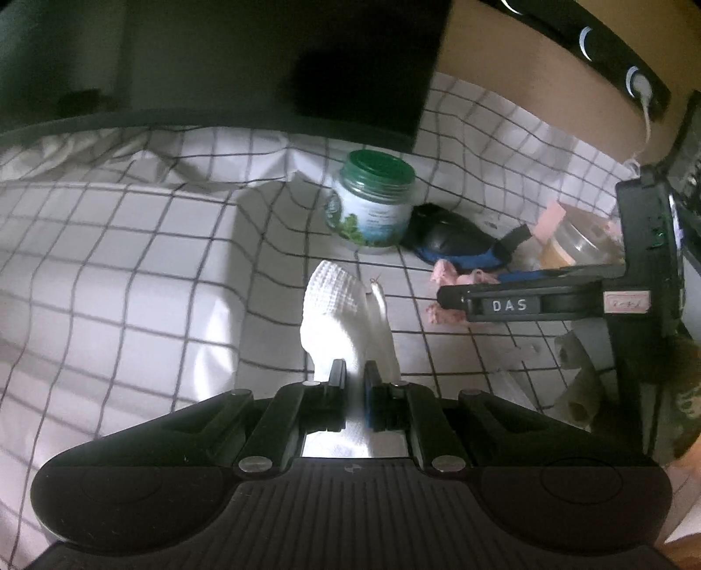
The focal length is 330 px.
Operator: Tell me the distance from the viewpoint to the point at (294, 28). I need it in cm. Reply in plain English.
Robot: From the lens, the point at (294, 28) is about 21.7 centimeters away.
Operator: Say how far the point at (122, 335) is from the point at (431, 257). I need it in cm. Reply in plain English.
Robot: The distance of the point at (122, 335) from the point at (431, 257) is about 28.1 centimeters.
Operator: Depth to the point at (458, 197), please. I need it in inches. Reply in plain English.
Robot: The estimated depth of the point at (458, 197) from the camera is 15.9 inches.
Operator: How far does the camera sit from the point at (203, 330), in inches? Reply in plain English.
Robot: The camera is separated from the point at (203, 330) by 7.4 inches.
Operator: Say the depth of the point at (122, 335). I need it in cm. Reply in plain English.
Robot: Along the camera's viewing axis, the point at (122, 335) is 17.6 centimeters out.
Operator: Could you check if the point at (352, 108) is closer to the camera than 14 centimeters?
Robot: no
